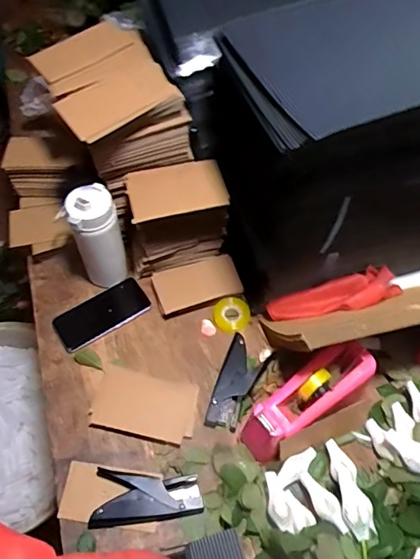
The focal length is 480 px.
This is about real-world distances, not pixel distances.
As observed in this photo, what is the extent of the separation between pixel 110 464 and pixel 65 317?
25.8cm

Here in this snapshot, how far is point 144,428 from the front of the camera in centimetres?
69.8

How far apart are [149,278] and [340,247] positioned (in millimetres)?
326

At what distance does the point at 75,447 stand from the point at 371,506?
418 mm

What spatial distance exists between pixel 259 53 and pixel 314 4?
0.076 metres

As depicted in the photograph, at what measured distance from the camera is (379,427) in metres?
0.684

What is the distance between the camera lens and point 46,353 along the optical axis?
0.779m

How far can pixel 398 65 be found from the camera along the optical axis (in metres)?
0.655

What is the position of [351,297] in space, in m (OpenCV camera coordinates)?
(0.215, 0.028, 0.745)

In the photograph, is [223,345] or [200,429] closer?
[200,429]

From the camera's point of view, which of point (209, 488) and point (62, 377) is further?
point (62, 377)

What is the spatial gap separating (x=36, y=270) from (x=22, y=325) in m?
0.543

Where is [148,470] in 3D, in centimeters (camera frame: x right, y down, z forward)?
(-8.9, 27.6, 67.7)

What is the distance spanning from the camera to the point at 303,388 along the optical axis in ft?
2.173

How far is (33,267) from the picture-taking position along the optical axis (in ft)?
2.848

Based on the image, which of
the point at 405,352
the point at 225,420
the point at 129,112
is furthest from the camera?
the point at 405,352

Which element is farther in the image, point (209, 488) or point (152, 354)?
point (152, 354)

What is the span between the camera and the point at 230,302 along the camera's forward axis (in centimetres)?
80.6

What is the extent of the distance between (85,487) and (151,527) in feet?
0.355

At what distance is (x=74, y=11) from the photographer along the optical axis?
1.186m

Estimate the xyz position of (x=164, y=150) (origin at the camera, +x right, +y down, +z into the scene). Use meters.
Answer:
(-0.069, -0.193, 0.737)

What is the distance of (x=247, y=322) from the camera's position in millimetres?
805

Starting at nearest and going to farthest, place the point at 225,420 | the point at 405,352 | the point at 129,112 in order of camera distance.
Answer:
the point at 129,112, the point at 225,420, the point at 405,352
